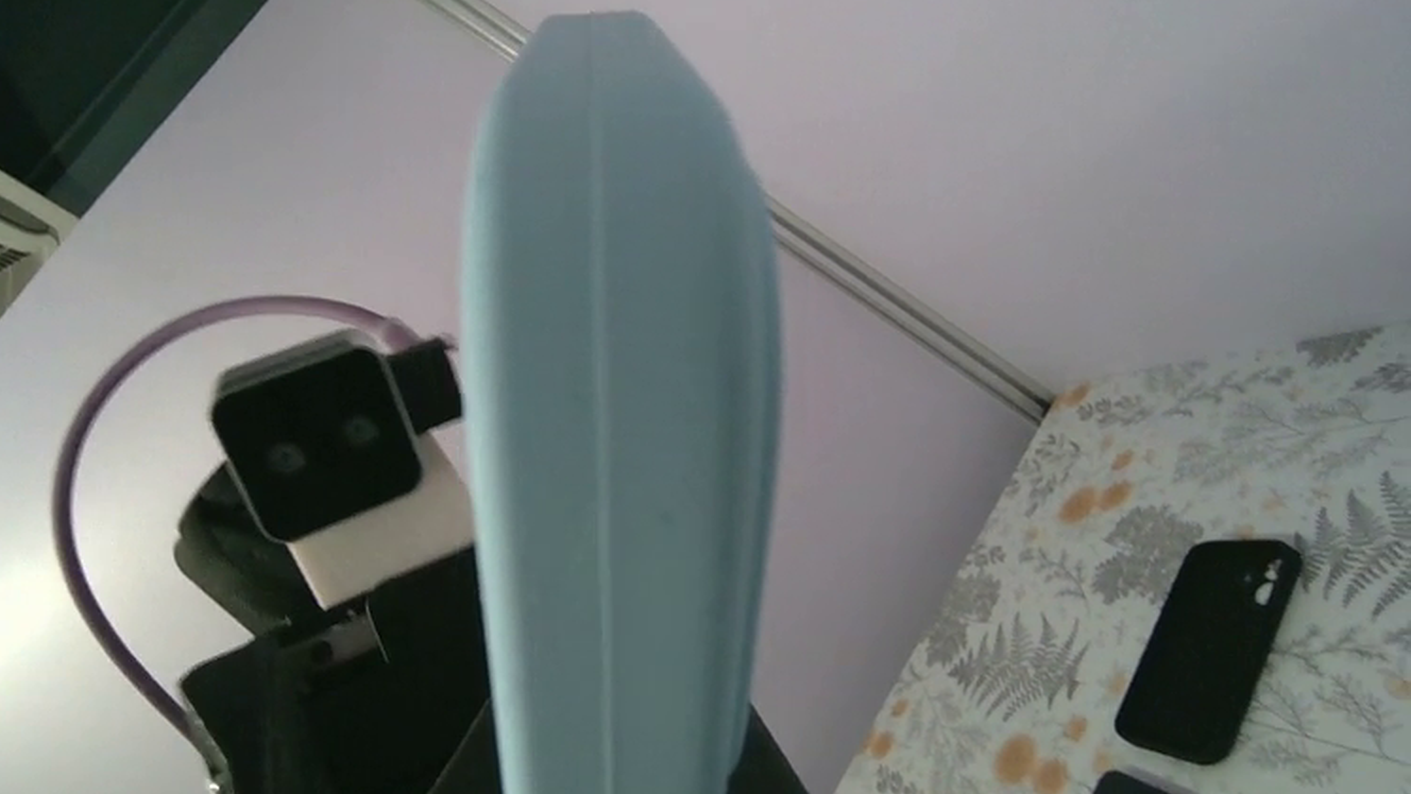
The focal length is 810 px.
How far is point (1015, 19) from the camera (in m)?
0.516
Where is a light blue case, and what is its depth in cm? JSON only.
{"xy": [618, 335], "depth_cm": 5.9}
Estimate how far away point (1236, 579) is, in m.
0.522
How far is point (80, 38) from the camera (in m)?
2.781
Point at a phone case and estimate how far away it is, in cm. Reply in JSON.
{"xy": [1185, 704], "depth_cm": 50.2}
